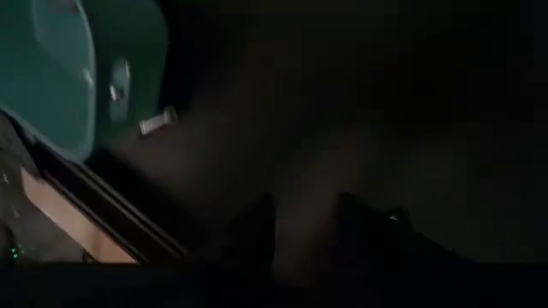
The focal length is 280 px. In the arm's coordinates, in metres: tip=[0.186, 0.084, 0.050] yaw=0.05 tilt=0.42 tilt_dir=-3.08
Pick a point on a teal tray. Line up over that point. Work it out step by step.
Teal tray: at (51, 77)
Going straight down, the gripper lands at: (337, 155)
Gap right in the image ≈ -0.228 m
Gap up in the image ≈ 0.040 m
Image right, in the arm's axes = (cos(yaw), sin(yaw)) = (cos(0.05), sin(0.05)) = (0.999, 0.050)
Image up, in the arm's axes = (-sin(yaw), cos(yaw)) = (-0.050, 0.999)
Move = gap right × image right + gap up × image up = -0.228 × (0.999, 0.050) + 0.040 × (-0.050, 0.999) = (-0.230, 0.029) m
New position = tip + move = (0.186, 0.084) + (-0.230, 0.029) = (-0.044, 0.113) m
Distance to move = √((-0.230)² + 0.029²) = 0.232 m
Lined up before moving (within 0.02 m)? 0.232 ≥ 0.02, so no
